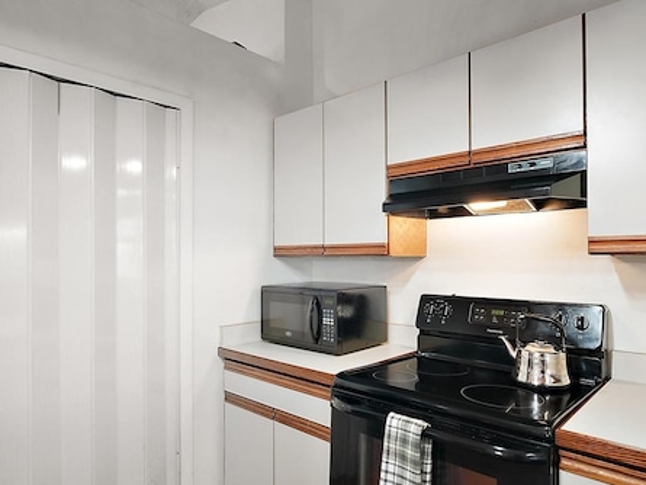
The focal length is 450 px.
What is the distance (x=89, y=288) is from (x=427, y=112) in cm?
155

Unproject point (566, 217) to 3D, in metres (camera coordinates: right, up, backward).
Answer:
(0.97, 0.10, -1.74)

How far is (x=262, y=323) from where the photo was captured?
7.91ft

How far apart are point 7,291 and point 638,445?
202cm

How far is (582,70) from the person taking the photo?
56.5 inches

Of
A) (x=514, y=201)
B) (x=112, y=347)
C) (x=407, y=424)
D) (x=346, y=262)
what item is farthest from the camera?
(x=346, y=262)

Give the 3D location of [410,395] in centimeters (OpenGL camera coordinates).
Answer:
(29, -50, -144)

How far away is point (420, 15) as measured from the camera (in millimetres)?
2297

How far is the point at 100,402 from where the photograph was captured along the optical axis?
1.88 meters

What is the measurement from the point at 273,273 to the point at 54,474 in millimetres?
1305

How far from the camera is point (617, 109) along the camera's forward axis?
53.6 inches

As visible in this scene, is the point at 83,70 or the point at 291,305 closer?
the point at 83,70

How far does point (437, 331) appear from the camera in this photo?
1984 mm

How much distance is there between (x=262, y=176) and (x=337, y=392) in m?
1.30

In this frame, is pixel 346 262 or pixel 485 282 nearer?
pixel 485 282

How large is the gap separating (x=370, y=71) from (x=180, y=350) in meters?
1.78

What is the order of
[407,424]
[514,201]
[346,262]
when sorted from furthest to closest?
[346,262] → [514,201] → [407,424]

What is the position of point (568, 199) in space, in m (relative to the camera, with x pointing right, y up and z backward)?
(0.82, 0.14, -1.46)

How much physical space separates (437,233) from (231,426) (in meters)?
1.37

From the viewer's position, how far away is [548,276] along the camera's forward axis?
1.78 metres

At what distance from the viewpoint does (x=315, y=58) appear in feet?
9.21

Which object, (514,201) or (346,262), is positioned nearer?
(514,201)

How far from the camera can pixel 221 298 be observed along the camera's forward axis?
228 centimetres
